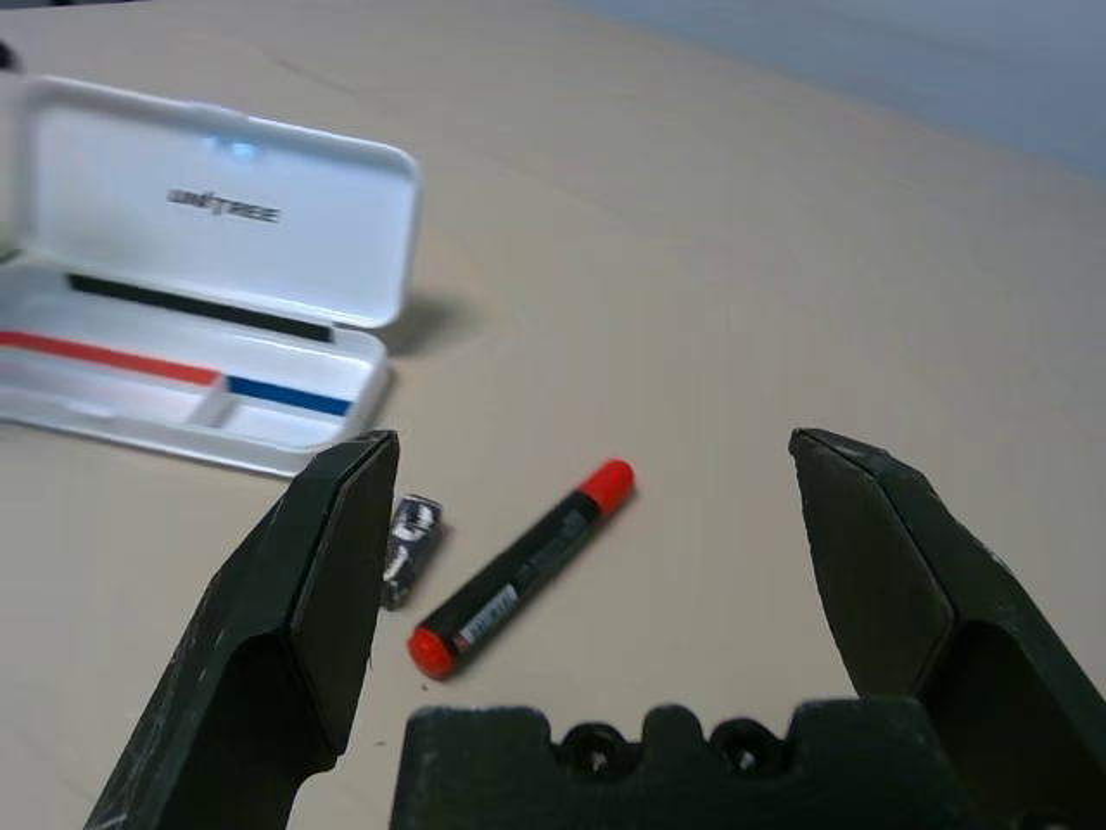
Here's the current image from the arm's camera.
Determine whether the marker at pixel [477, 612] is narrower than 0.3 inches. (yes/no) no
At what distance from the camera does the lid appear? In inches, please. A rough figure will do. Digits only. 13
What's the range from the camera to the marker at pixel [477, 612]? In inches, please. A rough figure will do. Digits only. 9
